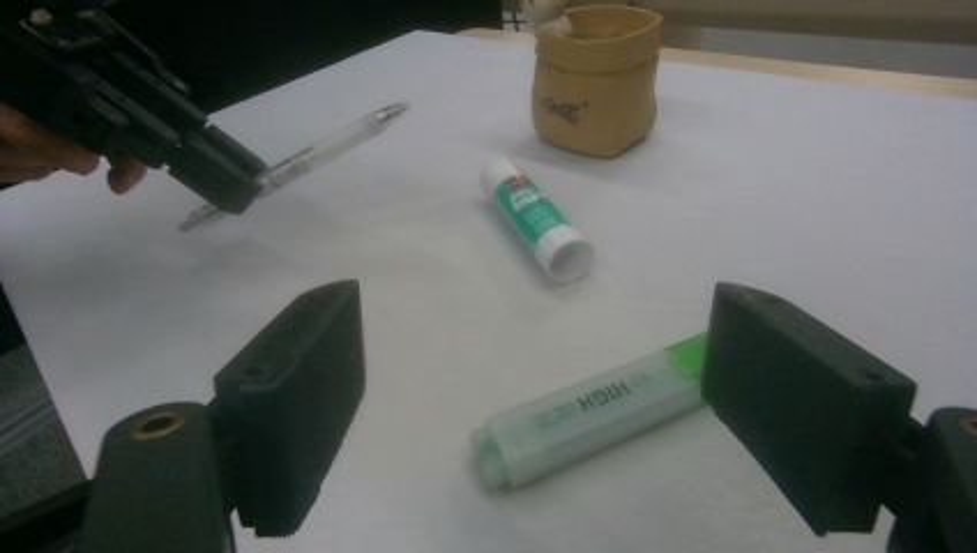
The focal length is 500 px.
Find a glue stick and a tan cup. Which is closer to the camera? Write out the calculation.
Glue stick: pixel (561, 247), depth: about 23.5 cm
Tan cup: pixel (595, 109), depth: about 31.5 cm
Comparison: 23.5 < 31.5
Closer: glue stick
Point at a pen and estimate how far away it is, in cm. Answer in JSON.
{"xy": [314, 155], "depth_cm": 27.0}
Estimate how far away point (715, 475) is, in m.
0.167
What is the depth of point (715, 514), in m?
0.158
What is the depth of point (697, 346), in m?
0.191
